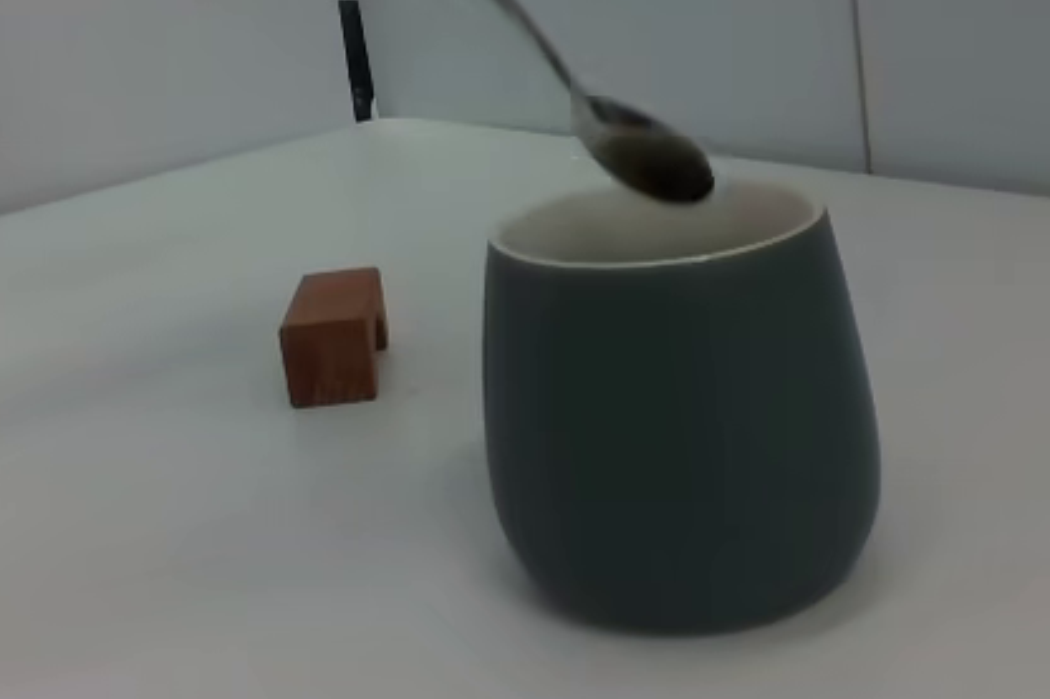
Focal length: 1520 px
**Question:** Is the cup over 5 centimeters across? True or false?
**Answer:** true

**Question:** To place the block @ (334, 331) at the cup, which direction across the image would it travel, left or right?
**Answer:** right

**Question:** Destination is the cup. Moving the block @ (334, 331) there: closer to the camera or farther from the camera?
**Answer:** closer

